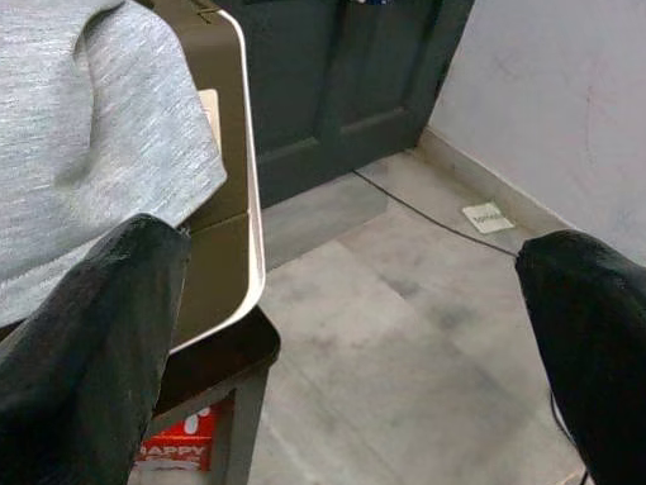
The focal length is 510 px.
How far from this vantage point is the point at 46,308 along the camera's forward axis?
0.065 metres

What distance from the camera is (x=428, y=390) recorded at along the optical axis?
3.091 feet

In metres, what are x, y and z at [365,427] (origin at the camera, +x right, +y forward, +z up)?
(0.072, 0.877, -0.314)

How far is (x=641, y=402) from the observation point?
2.66 inches

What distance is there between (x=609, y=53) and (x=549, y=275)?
1174mm

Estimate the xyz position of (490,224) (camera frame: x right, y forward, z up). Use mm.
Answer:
(419, 1281, 44)

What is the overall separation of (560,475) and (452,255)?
0.491m

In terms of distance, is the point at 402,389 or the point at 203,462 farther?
the point at 402,389

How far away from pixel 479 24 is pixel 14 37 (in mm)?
1221

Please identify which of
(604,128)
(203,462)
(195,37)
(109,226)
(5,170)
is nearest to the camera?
(5,170)

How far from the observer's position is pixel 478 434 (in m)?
0.900

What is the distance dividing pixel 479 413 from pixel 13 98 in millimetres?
914

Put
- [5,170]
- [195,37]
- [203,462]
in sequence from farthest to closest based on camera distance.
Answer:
1. [203,462]
2. [195,37]
3. [5,170]

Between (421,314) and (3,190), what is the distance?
3.084ft

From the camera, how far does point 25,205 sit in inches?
7.76

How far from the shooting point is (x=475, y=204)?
1.332 metres

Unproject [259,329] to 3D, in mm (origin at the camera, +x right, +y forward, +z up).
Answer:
(-60, 480, -82)

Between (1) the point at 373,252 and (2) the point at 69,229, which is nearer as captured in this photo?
(2) the point at 69,229

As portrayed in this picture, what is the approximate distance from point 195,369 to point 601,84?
3.432 feet

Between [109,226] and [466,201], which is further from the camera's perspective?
[466,201]

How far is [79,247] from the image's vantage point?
0.217 metres

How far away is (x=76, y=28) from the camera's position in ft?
0.668

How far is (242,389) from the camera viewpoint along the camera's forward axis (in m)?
0.509
